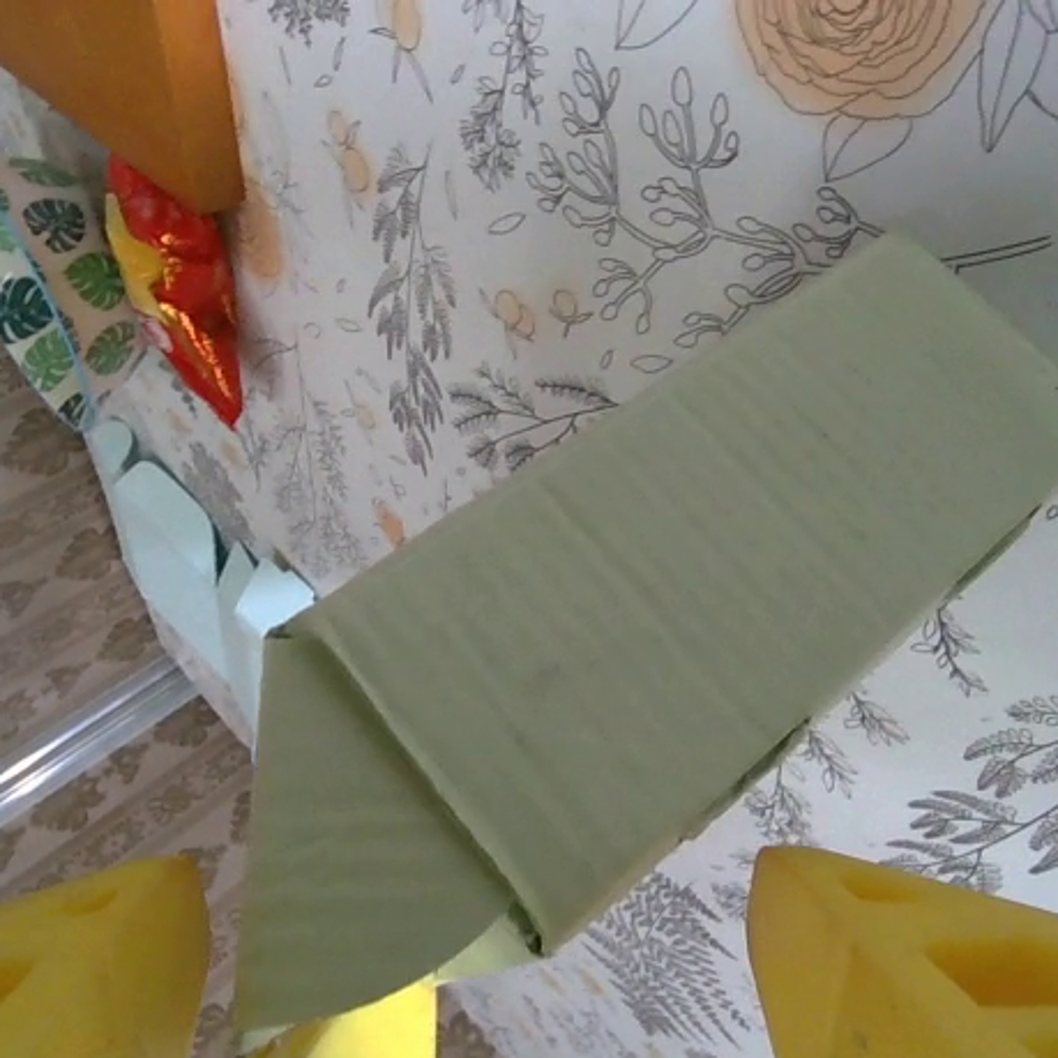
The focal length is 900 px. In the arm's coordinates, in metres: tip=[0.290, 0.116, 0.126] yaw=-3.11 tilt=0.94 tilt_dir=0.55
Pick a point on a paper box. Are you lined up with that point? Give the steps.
Paper box: pixel (540, 697)
Where the gripper would land if lowered vertically: (1022, 423)
Offset right in the image ≈ -0.008 m
Offset up in the image ≈ 0.014 m (measured parallel to the ground, though from here the point appears below the landing spot)
Image right, in the arm's axes = (cos(yaw), sin(yaw)) = (cos(-3.11), sin(-3.11)) = (-1.000, -0.032)
Image up, in the arm's axes = (-sin(yaw), cos(yaw)) = (0.032, -1.000)
Move = offset right · image right + offset up · image up = -0.008 · (-1.000, -0.032) + 0.014 · (0.032, -1.000) = (0.008, -0.014) m
Target = tip + move = (0.290, 0.116) + (0.008, -0.014) = (0.298, 0.102) m
Distance to move = √(0.008² + (-0.014)²) = 0.016 m
Lined up (within 0.02 m)? 0.016 < 0.02, so yes
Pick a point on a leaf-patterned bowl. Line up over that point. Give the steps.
Leaf-patterned bowl: pixel (24, 229)
Where the gripper would land if lowered vertically: (1022, 423)
Offset right in the image ≈ -0.309 m
Offset up in the image ≈ -0.070 m (measured parallel to the ground, though from here the point appears above the landing spot)
Image right, in the arm's axes = (cos(yaw), sin(yaw)) = (cos(-3.11), sin(-3.11)) = (-1.000, -0.032)
Image up, in the arm's axes = (-sin(yaw), cos(yaw)) = (0.032, -1.000)
Move = offset right · image right + offset up · image up = -0.309 · (-1.000, -0.032) + (-0.070) · (0.032, -1.000) = (0.307, 0.080) m
Target = tip + move = (0.290, 0.116) + (0.307, 0.080) = (0.597, 0.196) m
Distance to move = √(0.307² + 0.080²) = 0.317 m
Lined up before moving (within 0.02 m)? 0.317 ≥ 0.02, so no
